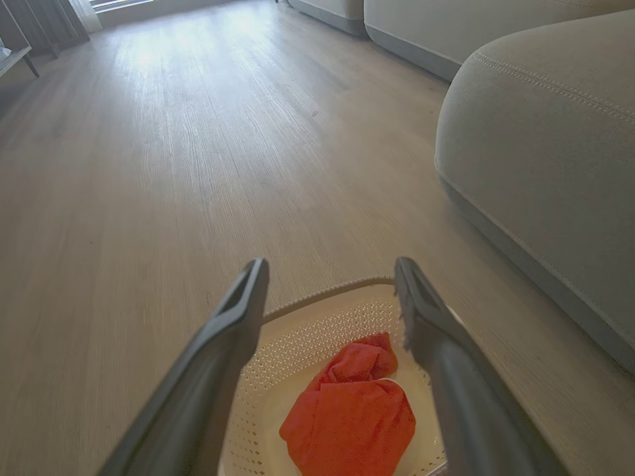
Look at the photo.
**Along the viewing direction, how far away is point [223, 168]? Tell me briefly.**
About 943 mm from the camera.

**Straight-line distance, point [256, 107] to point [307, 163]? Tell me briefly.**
It comes to 452 mm.

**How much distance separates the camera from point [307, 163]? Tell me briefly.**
Maybe 902 mm.

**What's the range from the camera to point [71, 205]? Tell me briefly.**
917 mm.

